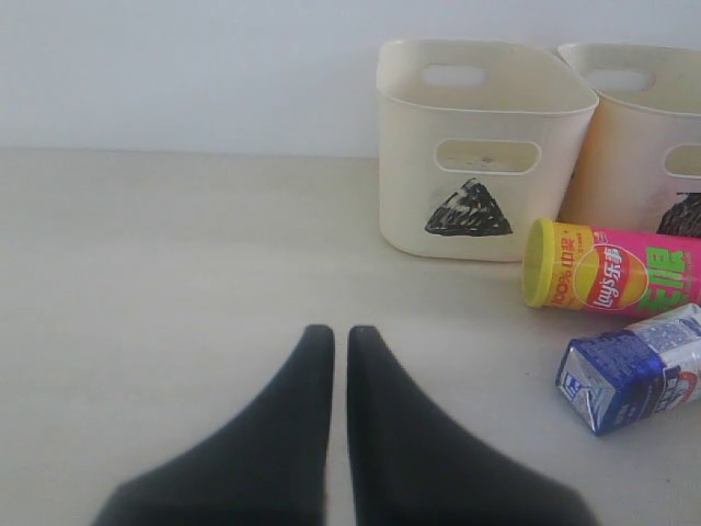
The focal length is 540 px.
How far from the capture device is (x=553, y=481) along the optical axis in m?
0.309

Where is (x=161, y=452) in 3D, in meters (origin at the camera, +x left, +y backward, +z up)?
(0.110, -0.319, -0.125)

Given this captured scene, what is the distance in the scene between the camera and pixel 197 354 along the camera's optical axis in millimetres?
387

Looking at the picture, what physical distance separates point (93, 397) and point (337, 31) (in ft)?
1.477

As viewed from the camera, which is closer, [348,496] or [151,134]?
[348,496]

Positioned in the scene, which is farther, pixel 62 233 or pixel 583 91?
pixel 62 233

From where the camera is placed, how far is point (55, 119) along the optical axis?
0.666 metres

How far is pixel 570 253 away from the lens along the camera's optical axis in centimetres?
39.3

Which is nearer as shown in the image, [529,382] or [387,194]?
[529,382]

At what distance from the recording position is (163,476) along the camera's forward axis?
0.197 ft

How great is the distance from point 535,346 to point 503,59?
0.355 metres

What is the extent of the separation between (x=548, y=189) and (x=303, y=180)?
0.935ft

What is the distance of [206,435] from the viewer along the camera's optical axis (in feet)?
1.080

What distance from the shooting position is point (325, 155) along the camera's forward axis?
691 millimetres

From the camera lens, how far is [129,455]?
0.317m

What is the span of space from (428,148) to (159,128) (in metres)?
0.393

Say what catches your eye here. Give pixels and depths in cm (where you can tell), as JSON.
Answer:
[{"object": "blue-white carton", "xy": [636, 368], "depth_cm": 31.1}, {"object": "pink tube", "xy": [613, 270], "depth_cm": 38.9}, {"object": "triangle bin", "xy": [482, 163]}]

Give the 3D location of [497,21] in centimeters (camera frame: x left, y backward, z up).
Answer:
(-16.6, -60.5, 24.2)
